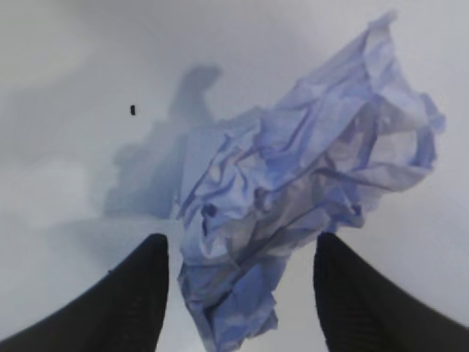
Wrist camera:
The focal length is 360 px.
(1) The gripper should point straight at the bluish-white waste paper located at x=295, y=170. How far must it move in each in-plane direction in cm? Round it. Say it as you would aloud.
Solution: right one centimetre and up four centimetres
